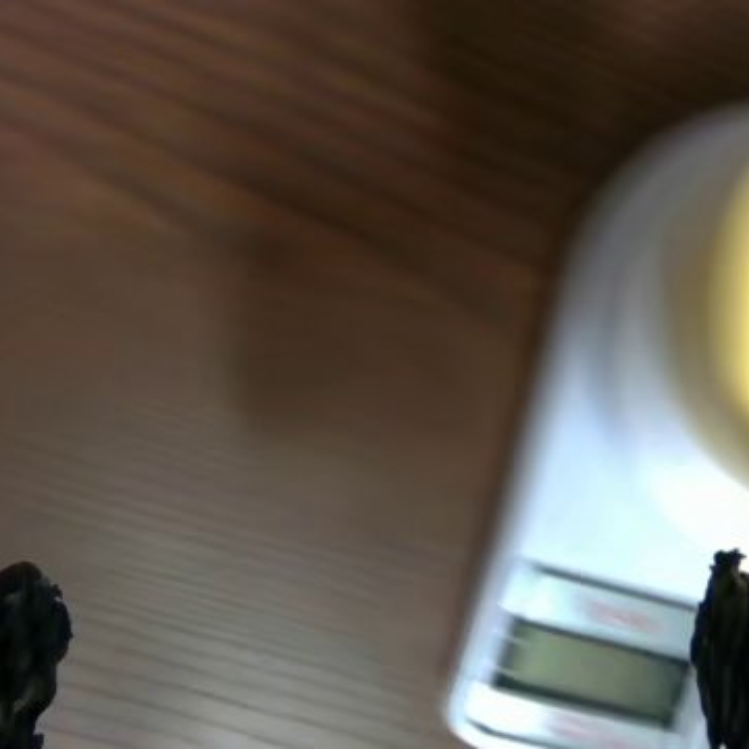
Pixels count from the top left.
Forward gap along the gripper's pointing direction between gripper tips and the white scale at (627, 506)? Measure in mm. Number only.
95
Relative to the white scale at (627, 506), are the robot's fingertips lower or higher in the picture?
lower
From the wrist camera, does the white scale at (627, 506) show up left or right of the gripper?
right
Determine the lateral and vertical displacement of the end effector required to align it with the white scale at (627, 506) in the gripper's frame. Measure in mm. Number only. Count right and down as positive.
(74, 53)
